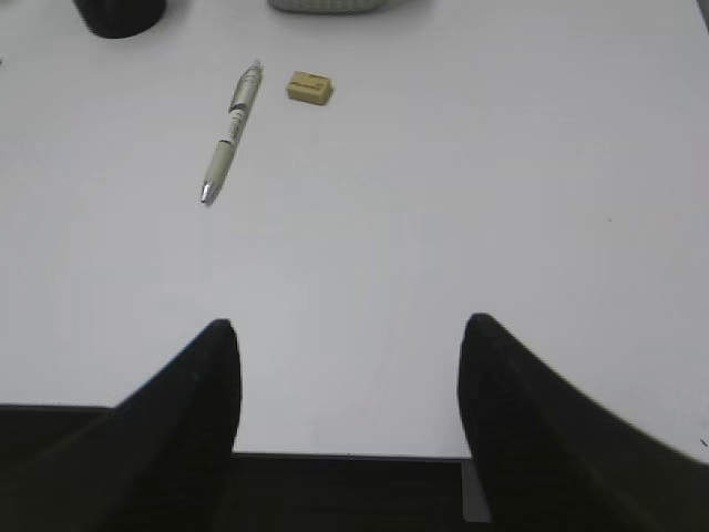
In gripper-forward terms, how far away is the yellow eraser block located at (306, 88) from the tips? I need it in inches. 13.8
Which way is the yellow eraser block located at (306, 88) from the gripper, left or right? left
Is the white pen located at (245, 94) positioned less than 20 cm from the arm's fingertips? no
